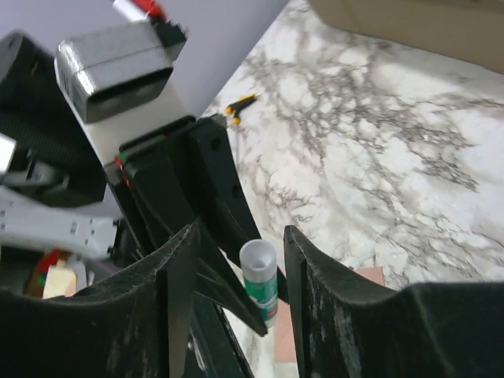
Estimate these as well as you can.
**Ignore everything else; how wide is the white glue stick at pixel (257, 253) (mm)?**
18 mm

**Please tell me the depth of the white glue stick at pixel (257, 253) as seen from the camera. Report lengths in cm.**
16.3 cm

